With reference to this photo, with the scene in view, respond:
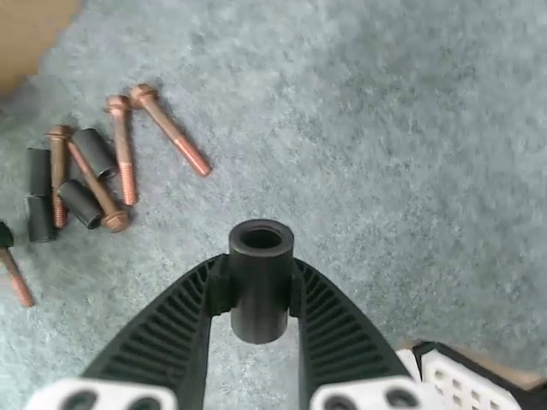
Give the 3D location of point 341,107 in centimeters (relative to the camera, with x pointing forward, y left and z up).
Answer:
(24.2, -3.8, 6.2)

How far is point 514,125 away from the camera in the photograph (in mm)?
219

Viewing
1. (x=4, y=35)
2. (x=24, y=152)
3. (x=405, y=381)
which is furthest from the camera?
(x=24, y=152)

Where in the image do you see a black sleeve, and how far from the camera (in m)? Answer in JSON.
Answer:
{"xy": [261, 312], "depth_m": 0.122}

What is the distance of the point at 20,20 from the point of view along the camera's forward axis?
250mm

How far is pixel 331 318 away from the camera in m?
0.10

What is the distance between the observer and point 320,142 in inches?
9.68

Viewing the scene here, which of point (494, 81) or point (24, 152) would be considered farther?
point (24, 152)

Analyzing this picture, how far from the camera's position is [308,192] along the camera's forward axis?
249mm

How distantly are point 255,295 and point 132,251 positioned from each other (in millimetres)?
192

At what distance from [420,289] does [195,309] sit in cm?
17.1

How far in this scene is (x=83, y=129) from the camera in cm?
27.1

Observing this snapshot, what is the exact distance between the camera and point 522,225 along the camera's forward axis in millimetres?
221

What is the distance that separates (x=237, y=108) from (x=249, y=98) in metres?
0.01

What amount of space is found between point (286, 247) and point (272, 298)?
0.02 meters

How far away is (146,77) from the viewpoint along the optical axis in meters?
0.27

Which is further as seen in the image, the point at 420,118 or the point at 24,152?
the point at 24,152

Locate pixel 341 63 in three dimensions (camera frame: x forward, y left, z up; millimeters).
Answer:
(240, -37, 88)
